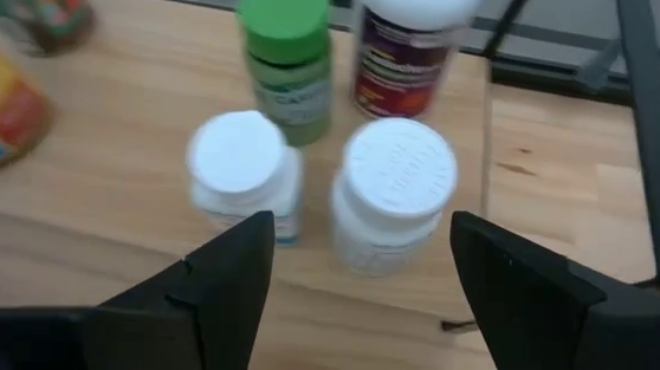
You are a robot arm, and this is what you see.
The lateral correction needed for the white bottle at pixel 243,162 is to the left.
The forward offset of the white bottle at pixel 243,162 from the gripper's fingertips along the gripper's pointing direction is 5.0 cm.
